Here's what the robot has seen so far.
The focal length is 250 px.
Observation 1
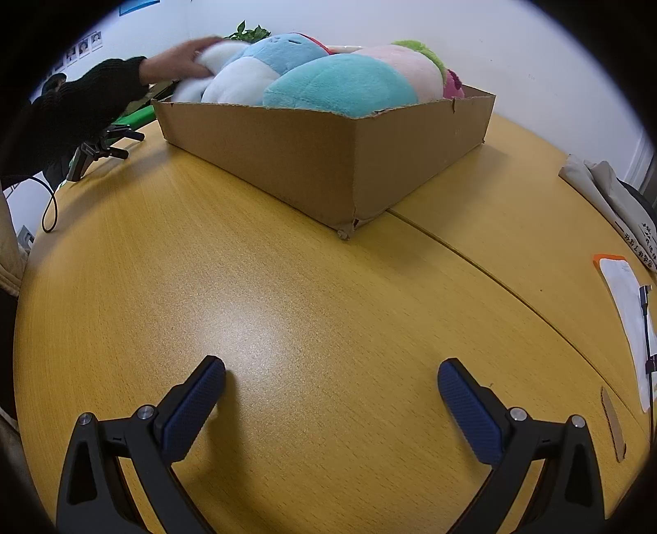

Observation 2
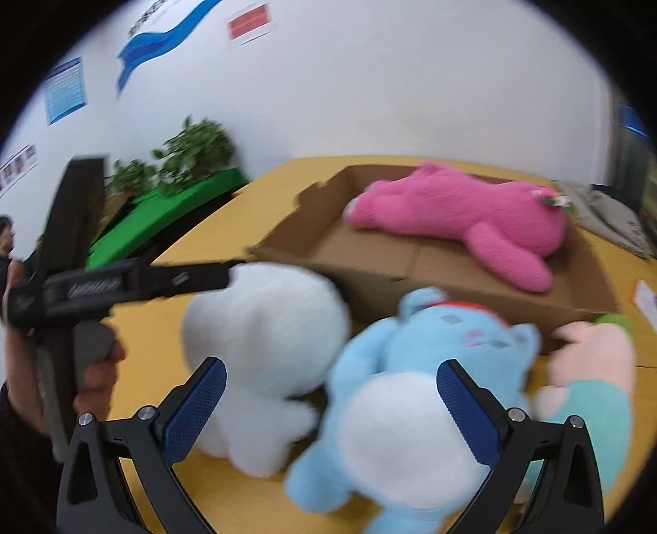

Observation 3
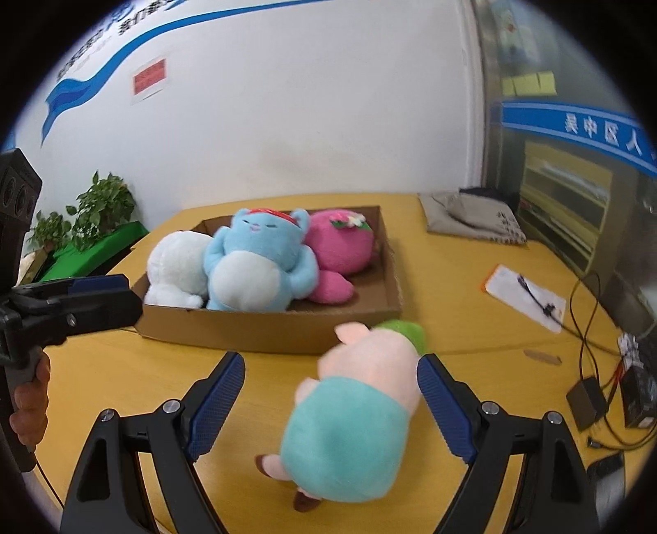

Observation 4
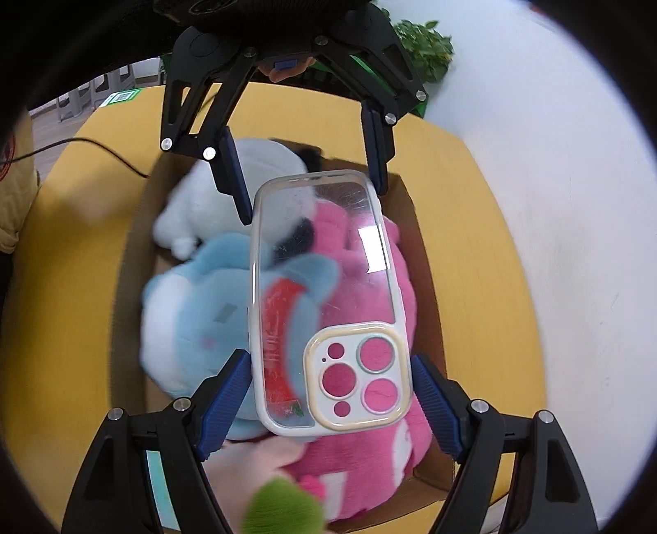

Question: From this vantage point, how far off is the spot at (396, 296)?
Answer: From the viewpoint of this photo, the spot at (396, 296) is 11.9 centimetres away.

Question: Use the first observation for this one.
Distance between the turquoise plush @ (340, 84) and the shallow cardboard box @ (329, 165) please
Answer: Between the turquoise plush @ (340, 84) and the shallow cardboard box @ (329, 165), the distance is 6.2 centimetres.

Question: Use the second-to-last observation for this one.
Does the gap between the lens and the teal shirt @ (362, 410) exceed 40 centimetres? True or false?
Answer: False.

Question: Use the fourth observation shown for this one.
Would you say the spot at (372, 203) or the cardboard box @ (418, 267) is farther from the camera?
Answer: Looking at the spot at (372, 203) and the cardboard box @ (418, 267), the one further back is the cardboard box @ (418, 267).

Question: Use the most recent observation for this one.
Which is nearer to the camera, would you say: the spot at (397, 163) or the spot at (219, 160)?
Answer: In the depth comparison of the spot at (397, 163) and the spot at (219, 160), the closer one is the spot at (219, 160).

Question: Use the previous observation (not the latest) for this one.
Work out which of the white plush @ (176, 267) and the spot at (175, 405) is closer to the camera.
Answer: Comparing the white plush @ (176, 267) and the spot at (175, 405), the smaller distance from the camera belongs to the spot at (175, 405).

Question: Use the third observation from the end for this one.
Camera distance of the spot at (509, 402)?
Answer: The spot at (509, 402) appears at a camera distance of 12.0 centimetres.

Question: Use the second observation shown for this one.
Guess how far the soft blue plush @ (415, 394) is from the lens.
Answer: The camera is separated from the soft blue plush @ (415, 394) by 13.0 centimetres.

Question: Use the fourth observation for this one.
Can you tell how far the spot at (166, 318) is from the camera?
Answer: The spot at (166, 318) lies at roughly 16.5 centimetres from the camera.

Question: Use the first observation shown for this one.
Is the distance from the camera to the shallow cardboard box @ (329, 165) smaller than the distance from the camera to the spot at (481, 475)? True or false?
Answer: False.

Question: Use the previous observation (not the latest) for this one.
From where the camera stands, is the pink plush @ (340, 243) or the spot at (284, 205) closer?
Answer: The pink plush @ (340, 243) and the spot at (284, 205) differ in depth, and the closer of them is the pink plush @ (340, 243).

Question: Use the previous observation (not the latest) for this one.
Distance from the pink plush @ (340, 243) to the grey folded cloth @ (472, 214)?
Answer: The vector from the grey folded cloth @ (472, 214) to the pink plush @ (340, 243) has a length of 44.9 centimetres.

